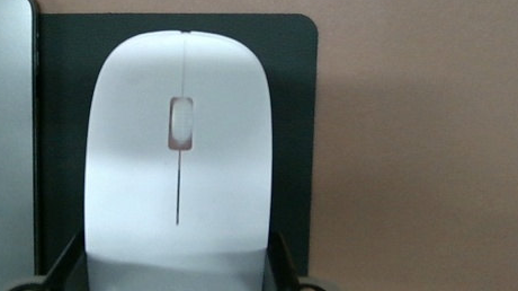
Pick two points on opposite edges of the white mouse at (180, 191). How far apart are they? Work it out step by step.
True size ≈ 6.1 cm
Edge pixels: (85, 191), (270, 191)
Size in pixels = 270 - 85 = 185 px
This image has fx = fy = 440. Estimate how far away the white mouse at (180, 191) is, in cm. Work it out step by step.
Distance from the camera = focal length × true size / size in pixels = 440 × 6.1 / 185 = 14.5 cm
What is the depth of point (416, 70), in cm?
22.5
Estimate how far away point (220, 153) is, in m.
0.143
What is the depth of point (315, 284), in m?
0.120
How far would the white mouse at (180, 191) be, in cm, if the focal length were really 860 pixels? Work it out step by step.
Distance from the camera = focal length × true size / size in pixels = 860 × 6.1 / 185 = 28.4 cm
